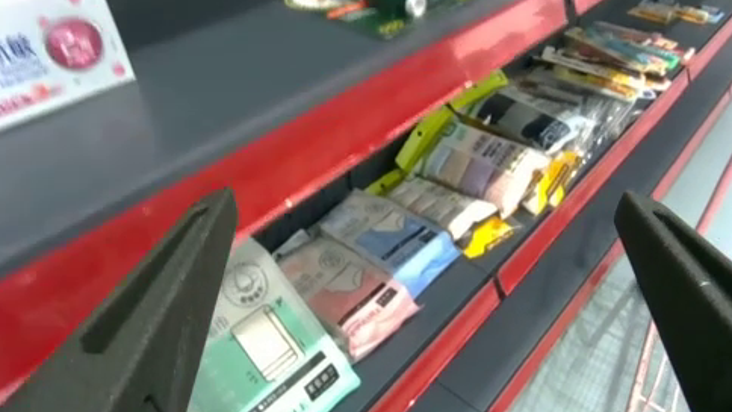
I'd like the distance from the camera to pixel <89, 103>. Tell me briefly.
In this image, the depth of pixel <89, 103> is roughly 11.6 inches.

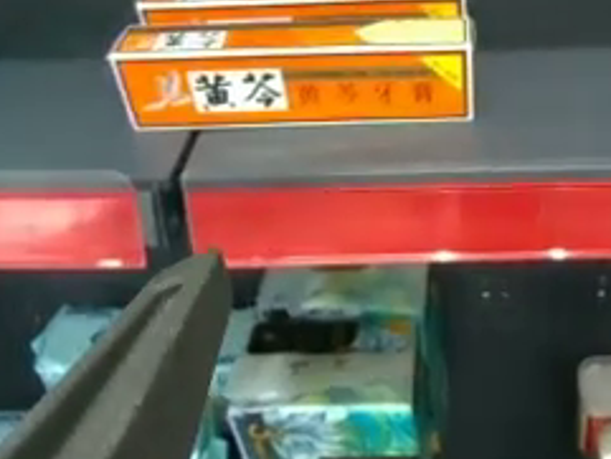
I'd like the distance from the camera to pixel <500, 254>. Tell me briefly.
In this image, the depth of pixel <500, 254> is roughly 16.0 inches.

